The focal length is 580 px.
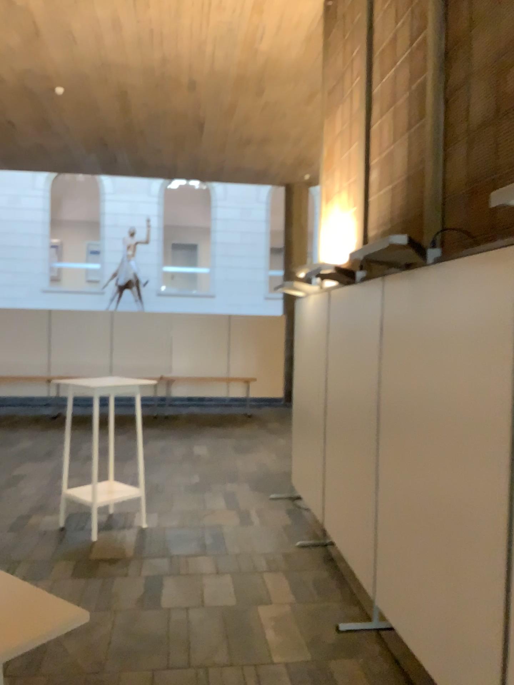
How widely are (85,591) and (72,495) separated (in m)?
1.22

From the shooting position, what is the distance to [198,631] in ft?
9.96

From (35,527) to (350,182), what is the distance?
366cm

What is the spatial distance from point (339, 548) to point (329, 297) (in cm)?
178

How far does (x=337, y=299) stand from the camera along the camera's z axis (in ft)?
13.3

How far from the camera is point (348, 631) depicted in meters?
3.07

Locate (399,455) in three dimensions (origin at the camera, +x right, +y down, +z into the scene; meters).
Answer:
(0.71, 0.60, 2.87)

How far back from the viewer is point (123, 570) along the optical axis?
378cm

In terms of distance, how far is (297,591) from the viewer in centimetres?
352

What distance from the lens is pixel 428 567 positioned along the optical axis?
8.22 ft

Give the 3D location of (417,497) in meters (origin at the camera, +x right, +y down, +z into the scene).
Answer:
(0.74, 0.74, 2.63)

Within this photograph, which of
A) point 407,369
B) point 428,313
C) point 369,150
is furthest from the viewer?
point 369,150

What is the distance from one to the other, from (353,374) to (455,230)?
1.15 meters

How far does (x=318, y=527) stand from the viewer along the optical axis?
453cm

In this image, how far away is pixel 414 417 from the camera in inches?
106

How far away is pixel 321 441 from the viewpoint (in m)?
4.41

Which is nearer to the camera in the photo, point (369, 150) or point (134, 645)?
point (134, 645)

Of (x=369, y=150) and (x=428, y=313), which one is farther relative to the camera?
(x=369, y=150)

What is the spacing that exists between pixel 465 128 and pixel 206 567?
121 inches

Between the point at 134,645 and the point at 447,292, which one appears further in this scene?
the point at 134,645

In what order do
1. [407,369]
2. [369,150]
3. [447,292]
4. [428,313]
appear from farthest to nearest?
1. [369,150]
2. [407,369]
3. [428,313]
4. [447,292]

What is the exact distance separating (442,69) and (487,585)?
8.26 ft

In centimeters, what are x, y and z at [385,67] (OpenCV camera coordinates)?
(86, -178, 383)
